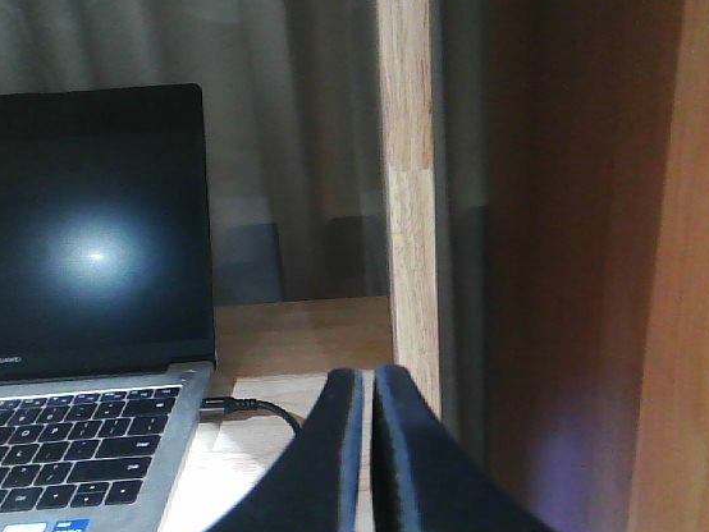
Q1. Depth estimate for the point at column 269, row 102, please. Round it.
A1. ~26 inches

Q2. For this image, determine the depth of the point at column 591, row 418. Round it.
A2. ~18 inches

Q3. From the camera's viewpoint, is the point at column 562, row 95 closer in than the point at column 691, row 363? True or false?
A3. false

